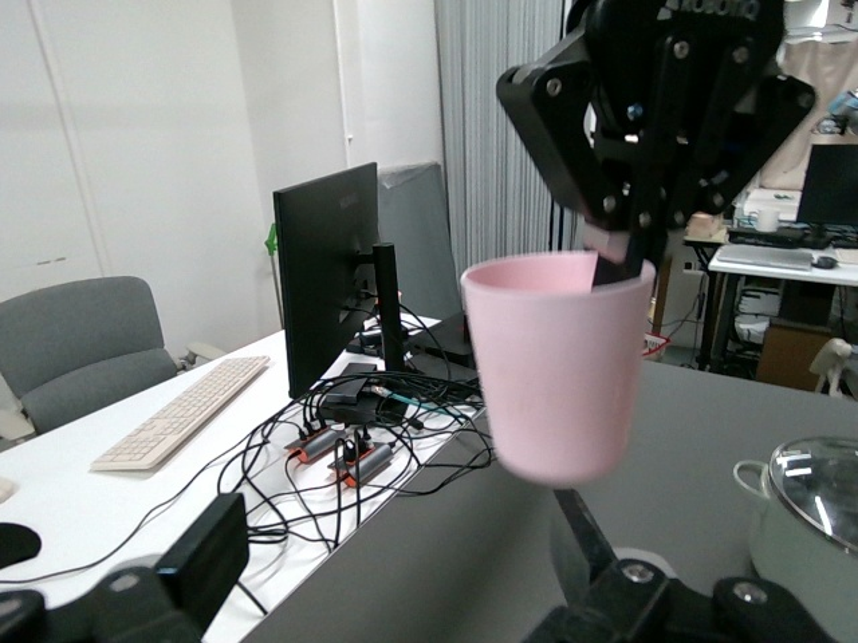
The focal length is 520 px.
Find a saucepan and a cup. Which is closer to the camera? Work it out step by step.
Saucepan: pixel (802, 492), depth ~ 57.3 cm
Cup: pixel (558, 340), depth ~ 23.6 cm
Compare the depths: 23.6 < 57.3
Closer: cup
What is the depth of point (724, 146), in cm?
23.8
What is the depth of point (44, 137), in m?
1.842
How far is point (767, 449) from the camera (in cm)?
88.2
